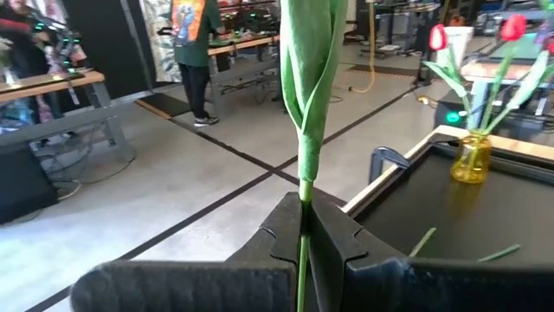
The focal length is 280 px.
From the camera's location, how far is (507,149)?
672mm

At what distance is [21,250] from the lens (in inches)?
70.82

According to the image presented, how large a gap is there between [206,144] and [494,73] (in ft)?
7.931

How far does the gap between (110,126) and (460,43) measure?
13.266 feet

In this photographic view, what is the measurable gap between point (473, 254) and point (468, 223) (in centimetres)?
7.5

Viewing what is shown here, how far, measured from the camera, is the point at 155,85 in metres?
4.923

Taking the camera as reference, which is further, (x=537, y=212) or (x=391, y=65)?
(x=391, y=65)

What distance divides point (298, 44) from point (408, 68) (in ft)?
16.804

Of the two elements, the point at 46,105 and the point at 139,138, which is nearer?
the point at 46,105

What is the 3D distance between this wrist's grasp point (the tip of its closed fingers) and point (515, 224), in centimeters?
56.2

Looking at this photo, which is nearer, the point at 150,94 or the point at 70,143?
the point at 70,143

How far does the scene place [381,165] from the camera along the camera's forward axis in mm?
702

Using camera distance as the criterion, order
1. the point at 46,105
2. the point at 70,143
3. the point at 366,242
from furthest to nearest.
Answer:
the point at 70,143, the point at 46,105, the point at 366,242

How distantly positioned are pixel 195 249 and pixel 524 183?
1.574 metres

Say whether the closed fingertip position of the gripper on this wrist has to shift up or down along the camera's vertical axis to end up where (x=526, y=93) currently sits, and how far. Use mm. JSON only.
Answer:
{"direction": "up", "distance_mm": 129}

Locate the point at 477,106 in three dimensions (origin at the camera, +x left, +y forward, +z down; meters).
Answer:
(-1.118, 1.562, -0.293)

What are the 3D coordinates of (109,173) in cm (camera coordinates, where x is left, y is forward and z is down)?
(156.4, 257.3, 14.3)

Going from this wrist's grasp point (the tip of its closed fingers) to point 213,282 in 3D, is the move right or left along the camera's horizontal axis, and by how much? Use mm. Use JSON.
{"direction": "left", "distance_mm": 18}

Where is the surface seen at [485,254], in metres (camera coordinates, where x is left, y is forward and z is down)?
(-0.328, 0.440, 0.152)

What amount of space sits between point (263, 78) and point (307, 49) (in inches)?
167.35

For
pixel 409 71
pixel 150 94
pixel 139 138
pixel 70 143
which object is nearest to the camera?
pixel 70 143

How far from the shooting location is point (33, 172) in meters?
2.113

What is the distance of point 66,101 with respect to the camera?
2541mm

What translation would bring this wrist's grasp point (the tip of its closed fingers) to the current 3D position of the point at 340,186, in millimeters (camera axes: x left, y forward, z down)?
(-451, 1983, 193)

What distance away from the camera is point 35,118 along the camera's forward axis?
7.833 feet

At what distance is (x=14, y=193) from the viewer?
2070 millimetres

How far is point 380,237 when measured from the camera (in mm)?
494
